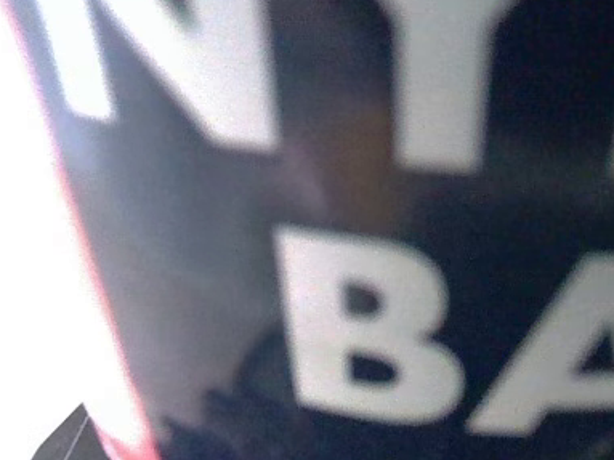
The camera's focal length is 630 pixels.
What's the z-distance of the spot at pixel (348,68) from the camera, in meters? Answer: 0.038
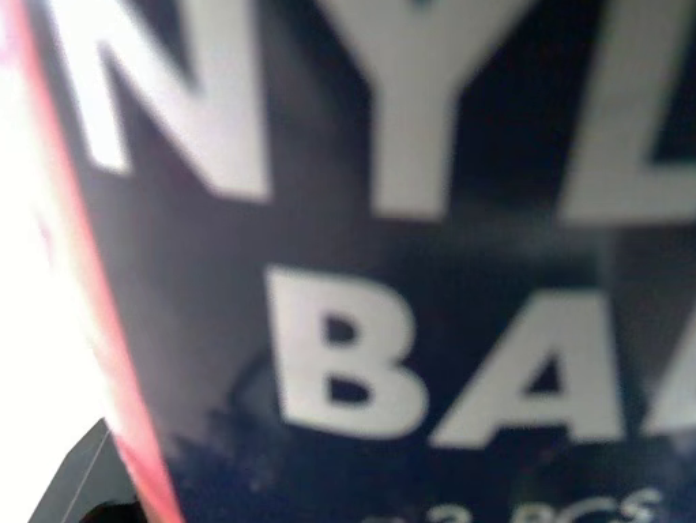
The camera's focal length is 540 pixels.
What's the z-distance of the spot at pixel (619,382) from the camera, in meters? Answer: 0.042
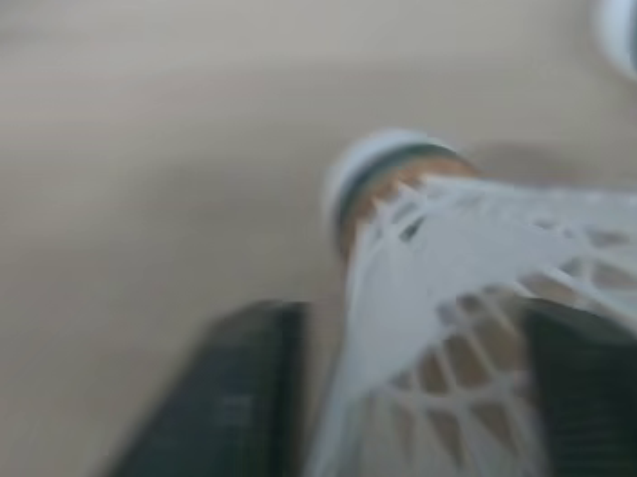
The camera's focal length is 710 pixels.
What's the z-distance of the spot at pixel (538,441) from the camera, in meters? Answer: 0.083
